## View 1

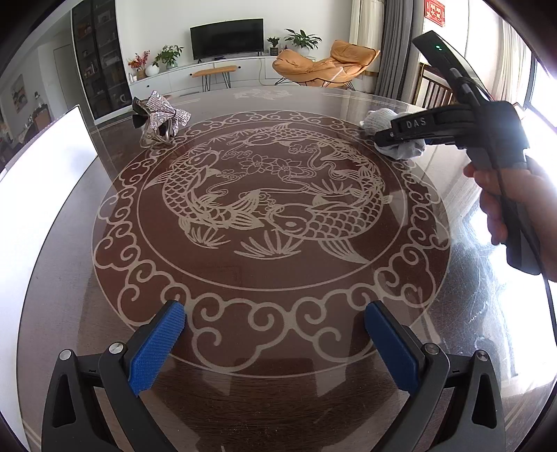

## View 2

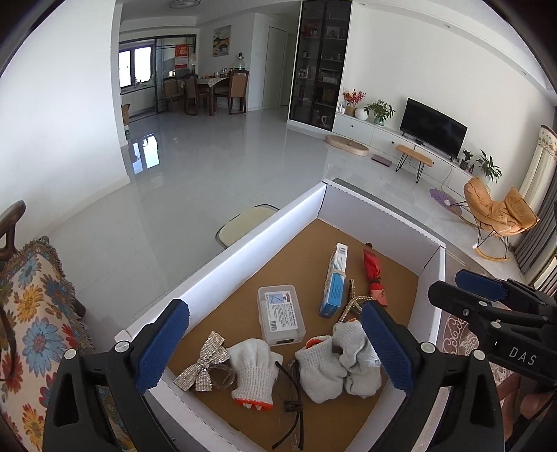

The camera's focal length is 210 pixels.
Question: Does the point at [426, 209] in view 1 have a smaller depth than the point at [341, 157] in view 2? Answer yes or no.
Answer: Yes.

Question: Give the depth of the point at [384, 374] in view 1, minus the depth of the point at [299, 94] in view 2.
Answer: -107.3 inches.

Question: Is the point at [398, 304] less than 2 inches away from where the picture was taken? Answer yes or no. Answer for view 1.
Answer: No.

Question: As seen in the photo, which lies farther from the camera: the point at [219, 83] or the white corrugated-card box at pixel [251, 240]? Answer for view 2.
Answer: The point at [219, 83].

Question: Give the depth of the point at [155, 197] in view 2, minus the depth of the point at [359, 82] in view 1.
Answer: -16.7 inches.

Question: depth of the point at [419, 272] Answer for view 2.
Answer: 15.8 inches.

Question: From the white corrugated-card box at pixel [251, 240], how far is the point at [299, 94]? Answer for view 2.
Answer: 136.2 inches.

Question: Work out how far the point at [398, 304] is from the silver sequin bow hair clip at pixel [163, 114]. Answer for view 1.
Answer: 11.5 inches.

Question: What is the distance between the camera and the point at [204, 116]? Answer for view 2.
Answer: 135.6 inches.

